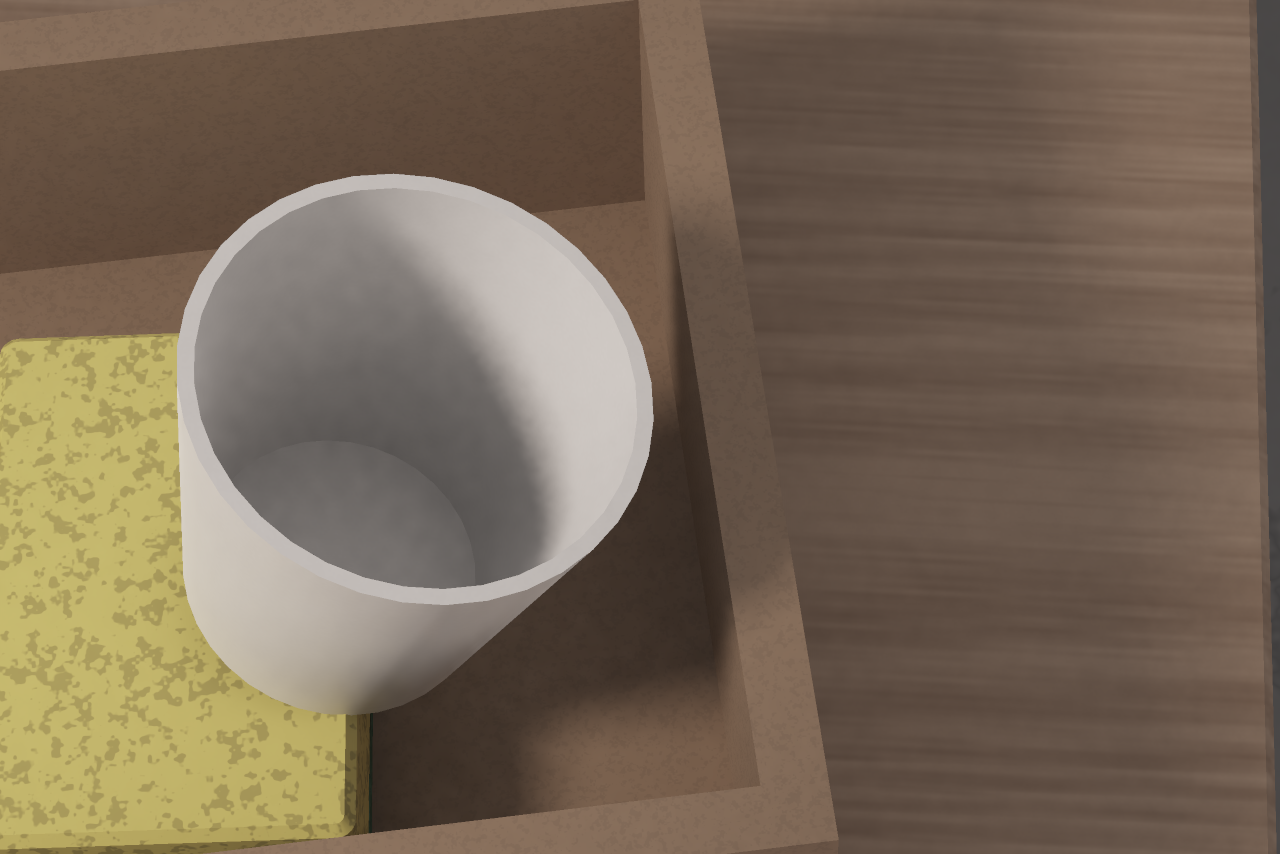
<question>whether the spot at pixel (628, 451) is farther from the viewer than the spot at pixel (1061, 574)
(A) Yes (B) No</question>
<answer>B</answer>
<question>whether the spot at pixel (458, 713) is farther from the viewer than the spot at pixel (251, 533)
(A) Yes (B) No</question>
<answer>A</answer>
<question>I need the actual distance from the cup located at (395, 434) to the spot at pixel (628, 451), not the on-screen one.
(A) 8.1 cm (B) 5.1 cm</question>
<answer>A</answer>
<question>Please tell me the depth of the cup located at (395, 434) as seen from the camera.
(A) 70.5 cm (B) 47.9 cm</question>
<answer>A</answer>
